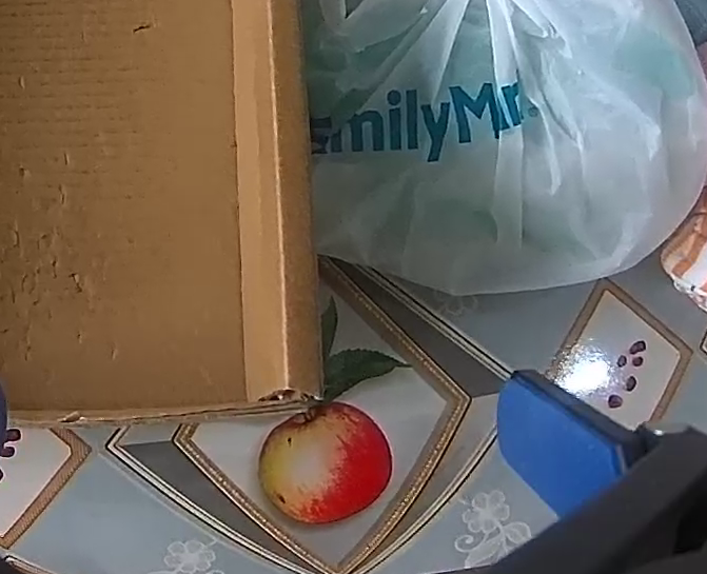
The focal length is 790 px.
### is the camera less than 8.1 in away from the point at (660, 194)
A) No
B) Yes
A

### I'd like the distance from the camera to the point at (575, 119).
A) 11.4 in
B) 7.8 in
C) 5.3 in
A

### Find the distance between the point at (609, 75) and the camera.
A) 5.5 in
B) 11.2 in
B

